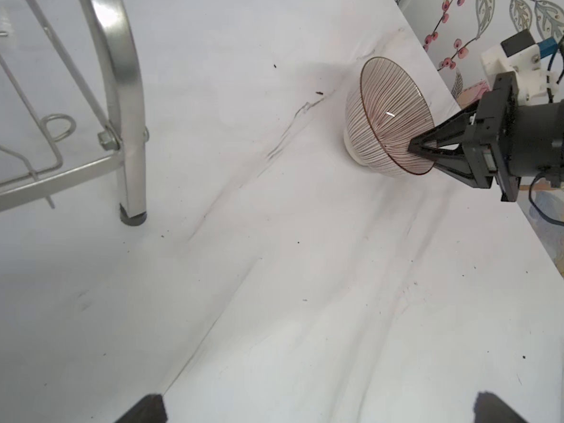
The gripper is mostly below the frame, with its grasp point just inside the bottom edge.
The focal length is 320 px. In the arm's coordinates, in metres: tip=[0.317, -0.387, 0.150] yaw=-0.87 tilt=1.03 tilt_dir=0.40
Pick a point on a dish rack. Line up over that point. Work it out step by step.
Dish rack: at (117, 141)
Going straight down, the gripper lands at: (220, 418)
Gap right in the picture ≈ -0.082 m
Gap up in the picture ≈ 0.108 m
Picture right, in the arm's axes = (cos(yaw), sin(yaw)) = (cos(-0.87), sin(-0.87)) = (0.645, -0.764)
Picture up, in the arm's axes = (-sin(yaw), cos(yaw)) = (0.764, 0.645)
Move = gap right × picture right + gap up × picture up = -0.082 × (0.645, -0.764) + 0.108 × (0.764, 0.645) = (0.030, 0.132) m
New position = tip + move = (0.317, -0.387) + (0.030, 0.132) = (0.347, -0.255) m
Distance to move = √(0.030² + 0.132²) = 0.135 m
Lined up already (within 0.02 m)? 0.135 ≥ 0.02, so no
